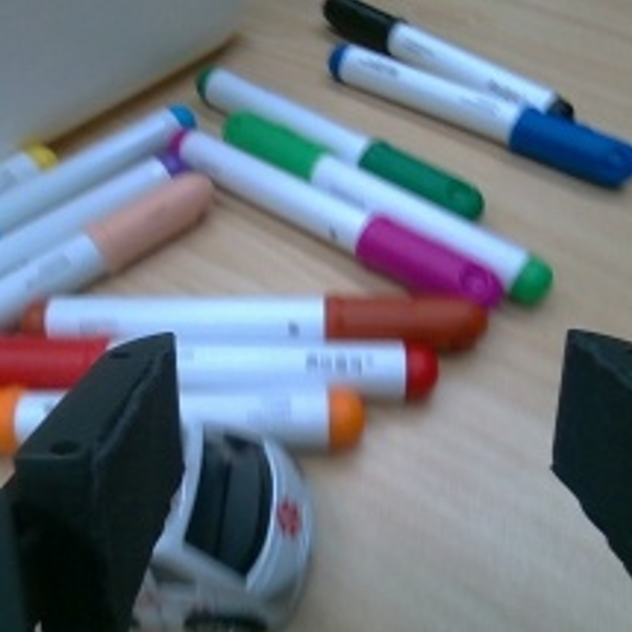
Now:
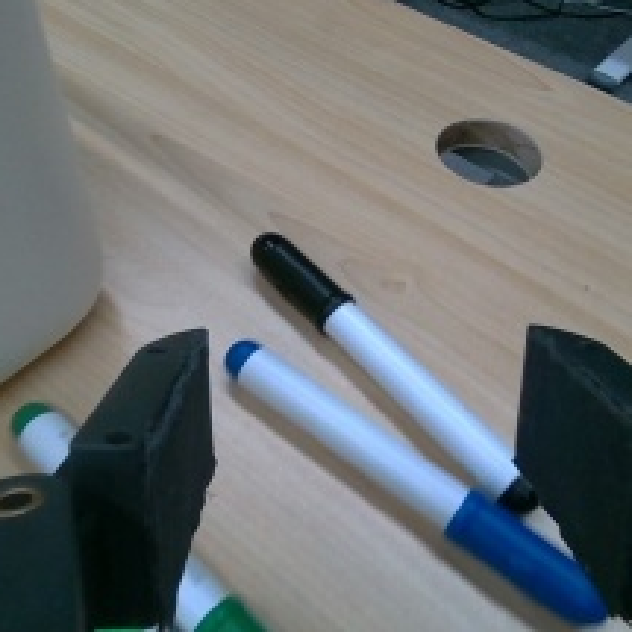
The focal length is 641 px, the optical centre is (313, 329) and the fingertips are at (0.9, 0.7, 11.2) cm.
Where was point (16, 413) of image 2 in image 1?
[198, 79]
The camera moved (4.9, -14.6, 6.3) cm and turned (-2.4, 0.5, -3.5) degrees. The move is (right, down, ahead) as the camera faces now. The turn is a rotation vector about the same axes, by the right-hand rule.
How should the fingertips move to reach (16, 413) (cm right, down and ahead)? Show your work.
Same point in image 1: (198, 79)
Lens distortion: small
With the camera's turn undone = (198, 79) rotated by (2.4, -0.5, 3.5) degrees = (207, 40)
Disparity in y = 40 - 413 = -373 px
Pixels from centre = 40 - 329 = -289 px
Depth = (focal length * move down - pixels from centre * move ahead) / disparity = (641 * (-14.6) - (-289) * 6.3) / (-373) = (-9358.6 - (-1820.7)) / (-373) = -7537.9 / (-373) = 20.2 cm
Right of the camera = (x - centre x) * depth / focal length = (16 - 313) * 20.2 / 641 = -9.4 cm
Down from the camera = (y - centre y) * depth / focal length = (413 - 329) * 20.2 / 641 = 2.6 cm
From the fingertips = (right, down, depth) - fingertips = (-9.4, 2.6, 20.2) - (0.9, 0.7, 11.2) = (-10.3, 1.9, 9.0) cm
Between the fingers? no
